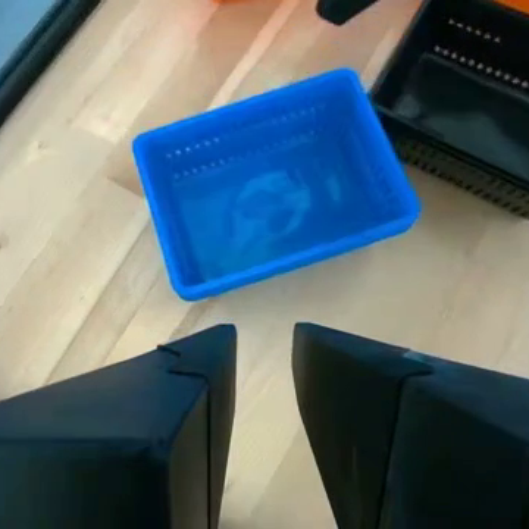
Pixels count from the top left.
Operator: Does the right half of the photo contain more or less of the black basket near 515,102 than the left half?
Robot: more
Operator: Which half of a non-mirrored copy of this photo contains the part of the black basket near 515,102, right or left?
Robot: right
